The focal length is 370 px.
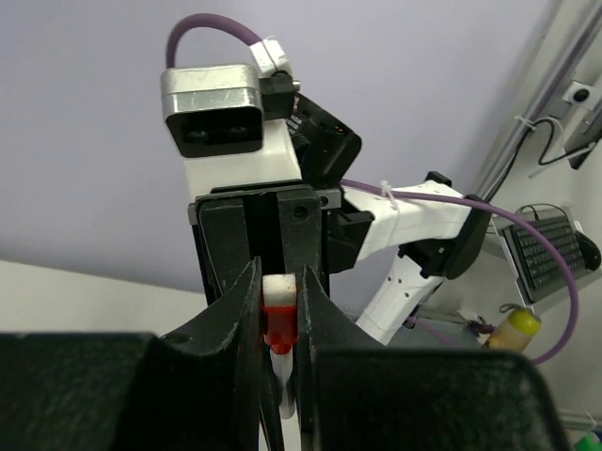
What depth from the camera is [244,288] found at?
111mm

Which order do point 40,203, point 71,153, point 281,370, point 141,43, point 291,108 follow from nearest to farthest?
1. point 281,370
2. point 291,108
3. point 141,43
4. point 71,153
5. point 40,203

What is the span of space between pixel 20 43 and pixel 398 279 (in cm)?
70.0

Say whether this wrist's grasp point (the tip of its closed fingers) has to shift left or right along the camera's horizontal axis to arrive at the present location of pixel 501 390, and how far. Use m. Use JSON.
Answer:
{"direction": "right", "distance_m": 0.024}

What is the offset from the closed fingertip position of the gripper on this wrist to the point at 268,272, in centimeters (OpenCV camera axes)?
(-1.0, 0.5, 4.1)

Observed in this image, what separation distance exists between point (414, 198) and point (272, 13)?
1.337 ft

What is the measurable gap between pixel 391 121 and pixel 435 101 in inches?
3.48

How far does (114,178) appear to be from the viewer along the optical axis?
0.715m

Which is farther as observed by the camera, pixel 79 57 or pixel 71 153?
pixel 71 153

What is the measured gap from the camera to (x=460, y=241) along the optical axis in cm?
46.3

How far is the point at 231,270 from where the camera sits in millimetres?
176

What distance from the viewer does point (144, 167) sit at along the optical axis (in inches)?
27.98

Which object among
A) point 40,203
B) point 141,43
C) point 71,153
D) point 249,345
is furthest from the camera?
point 40,203

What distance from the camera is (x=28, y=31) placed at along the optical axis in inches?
22.74

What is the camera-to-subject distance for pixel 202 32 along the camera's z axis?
0.601 meters

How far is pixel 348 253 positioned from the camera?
0.317 meters

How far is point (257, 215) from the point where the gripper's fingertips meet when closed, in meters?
0.046

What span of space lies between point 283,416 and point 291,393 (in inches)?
0.45

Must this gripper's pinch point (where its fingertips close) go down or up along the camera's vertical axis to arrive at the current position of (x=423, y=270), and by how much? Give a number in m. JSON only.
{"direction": "down", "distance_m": 0.040}

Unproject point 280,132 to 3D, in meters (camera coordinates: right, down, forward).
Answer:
(-0.010, -0.050, 0.192)

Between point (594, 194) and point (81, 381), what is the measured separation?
1103mm

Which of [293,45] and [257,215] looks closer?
[257,215]

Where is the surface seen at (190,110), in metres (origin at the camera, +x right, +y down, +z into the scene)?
(-0.045, -0.048, 0.151)

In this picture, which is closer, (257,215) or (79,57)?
(257,215)

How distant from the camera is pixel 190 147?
0.574ft

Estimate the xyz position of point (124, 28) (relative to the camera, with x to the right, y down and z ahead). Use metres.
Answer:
(-0.283, -0.322, 0.588)

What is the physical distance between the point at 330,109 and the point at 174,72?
56.6 centimetres
